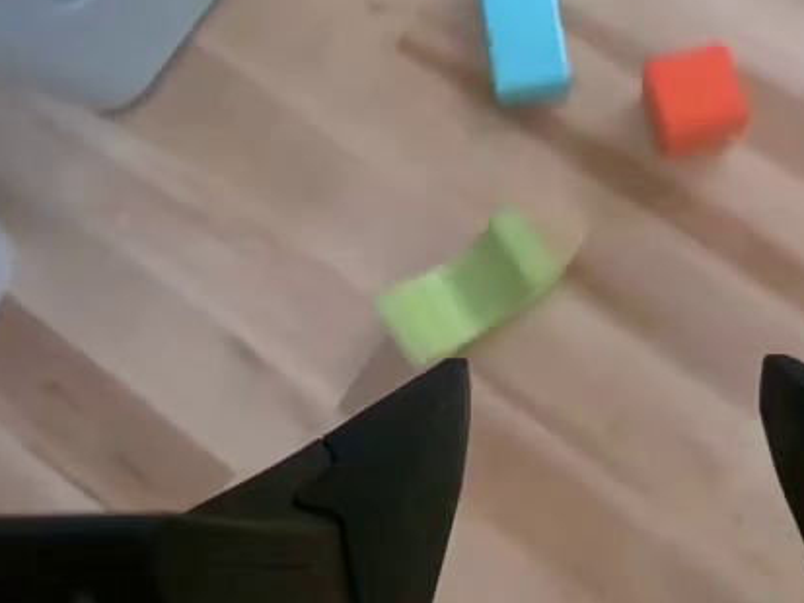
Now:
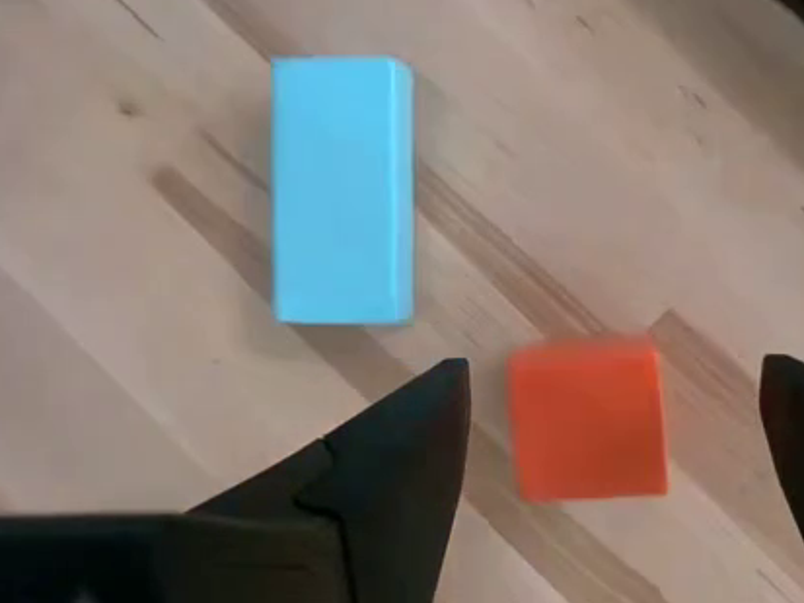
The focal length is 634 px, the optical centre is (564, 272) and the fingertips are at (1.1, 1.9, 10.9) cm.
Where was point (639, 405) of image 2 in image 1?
[724, 75]
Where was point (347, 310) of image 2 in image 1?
[534, 80]
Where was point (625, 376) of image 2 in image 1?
[714, 60]
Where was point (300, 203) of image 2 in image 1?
[504, 21]
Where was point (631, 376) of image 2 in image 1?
[716, 59]
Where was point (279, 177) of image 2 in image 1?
[489, 10]
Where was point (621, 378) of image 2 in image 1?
[712, 62]
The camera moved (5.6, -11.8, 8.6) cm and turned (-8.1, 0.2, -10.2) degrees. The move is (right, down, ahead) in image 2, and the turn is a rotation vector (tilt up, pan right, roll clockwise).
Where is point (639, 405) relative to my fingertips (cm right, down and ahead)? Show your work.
In image 1: (724, 75)
Lens distortion: small
Corrected for the turn = (724, 75) rotated by (8.1, -0.2, 10.2) degrees = (772, 6)
Disparity in y = 6 - 405 = -399 px
Pixels from centre = 6 - 272 = -266 px
Depth = (focal length · move down - pixels from centre · move ahead) / disparity = (634 · (-11.8) - (-266) · 8.6) / (-399) = (-7481.2 - (-2287.6)) / (-399) = -5193.6 / (-399) = 13.0 cm
Right of the camera = (x - centre x) · depth / focal length = (639 - 564) · 13.0 / 634 = 1.5 cm
Down from the camera = (y - centre y) · depth / focal length = (405 - 272) · 13.0 / 634 = 2.7 cm
From the fingertips = (right, down, depth) - fingertips = (1.5, 2.7, 13.0) - (1.1, 1.9, 10.9) = (0.4, 0.8, 2.1) cm
Would the fingertips close on that exact spot? no
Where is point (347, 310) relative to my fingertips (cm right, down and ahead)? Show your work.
In image 1: (534, 80)
Lens distortion: small
Corrected for the turn = (534, 80) rotated by (8.1, -0.2, 10.2) degrees = (575, -25)
Disparity in y = -25 - 310 = -335 px
Pixels from centre = -25 - 272 = -297 px
Depth = (focal length · move down - pixels from centre · move ahead) / disparity = (634 · (-11.8) - (-297) · 8.6) / (-335) = (-7481.2 - (-2554.2)) / (-335) = -4927 / (-335) = 14.7 cm
Right of the camera = (x - centre x) · depth / focal length = (347 - 564) · 14.7 / 634 = -5.0 cm
Down from the camera = (y - centre y) · depth / focal length = (310 - 272) · 14.7 / 634 = 0.9 cm
From the fingertips = (right, down, depth) - fingertips = (-5.0, 0.9, 14.7) - (1.1, 1.9, 10.9) = (-6.1, -1.0, 3.8) cm
Would the fingertips close on that exact spot? no
